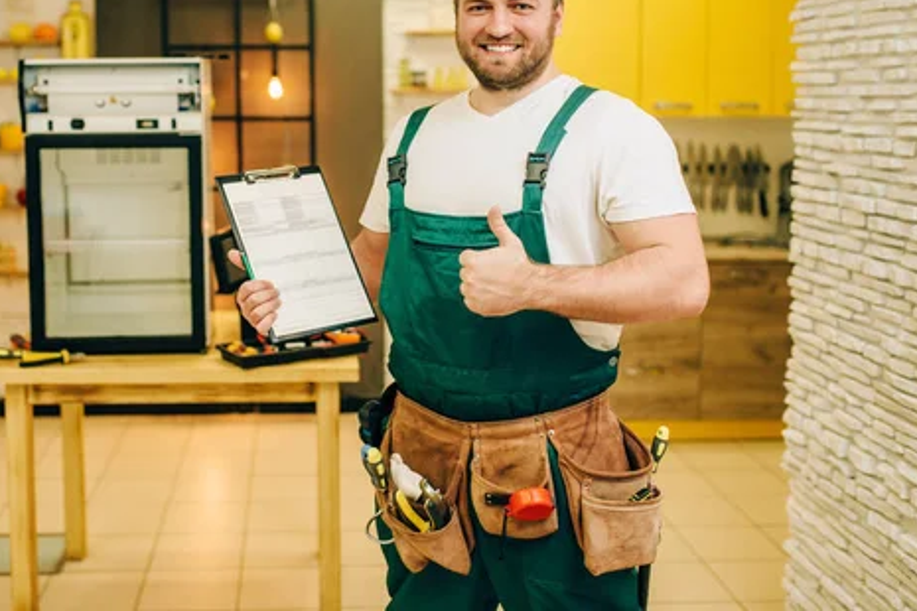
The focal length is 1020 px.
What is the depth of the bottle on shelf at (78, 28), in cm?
545.7
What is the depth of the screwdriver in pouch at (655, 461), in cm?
201.4
